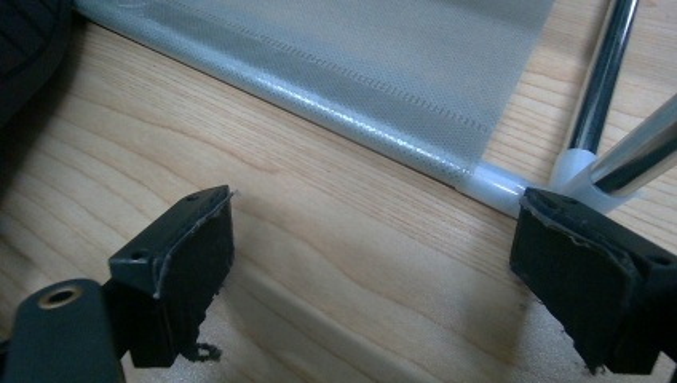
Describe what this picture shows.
Two black gripper fingers are above a light wood-grain surface, near a grey fabric sheet and shiny metal tubes with whitish plastic fittings.
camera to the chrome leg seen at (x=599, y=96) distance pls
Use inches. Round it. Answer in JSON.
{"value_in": 5}
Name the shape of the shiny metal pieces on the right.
Long, thin cylinders
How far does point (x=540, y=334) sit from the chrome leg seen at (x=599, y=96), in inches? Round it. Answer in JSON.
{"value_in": 3}
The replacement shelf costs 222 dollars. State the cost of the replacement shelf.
222 dollars
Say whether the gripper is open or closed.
Open
